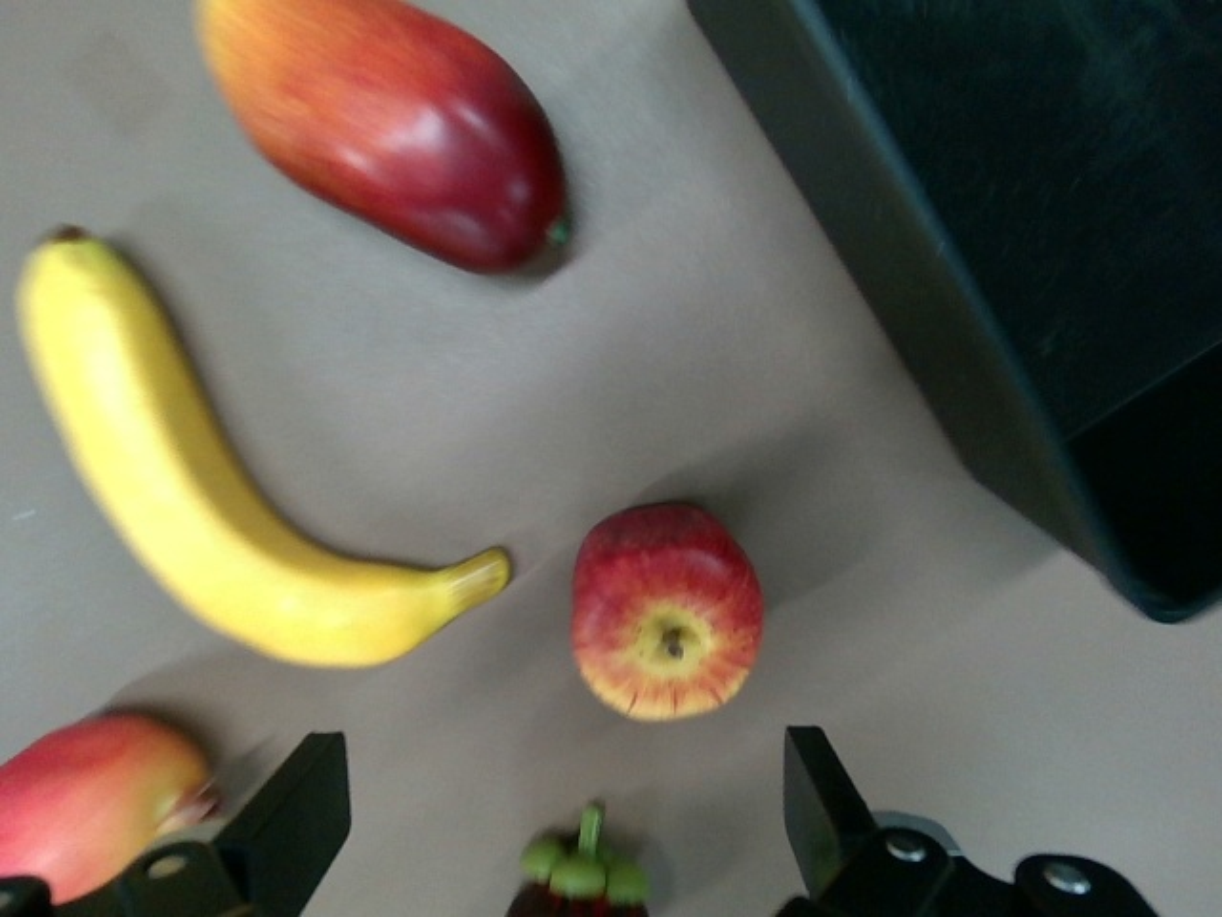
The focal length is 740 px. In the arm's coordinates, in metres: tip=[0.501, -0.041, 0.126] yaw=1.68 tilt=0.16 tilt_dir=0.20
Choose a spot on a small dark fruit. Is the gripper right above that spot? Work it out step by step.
Small dark fruit: at (583, 883)
Where the gripper would land: (581, 602)
Error right in the image ≈ -0.004 m
Error up in the image ≈ -0.128 m
Image right, in the arm's axes = (cos(yaw), sin(yaw)) = (cos(1.68), sin(1.68)) = (-0.109, 0.994)
Image up, in the arm's axes = (-sin(yaw), cos(yaw)) = (-0.994, -0.109)
Move = error right * image right + error up * image up = -0.004 * (-0.109, 0.994) + (-0.128) * (-0.994, -0.109) = (0.128, 0.010) m
Target = tip + move = (0.501, -0.041) + (0.128, 0.010) = (0.629, -0.031) m
Distance to move = sqrt(0.128^2 + 0.010^2) = 0.128 m
Lined up (within 0.02 m)? 0.128 >= 0.02, so no
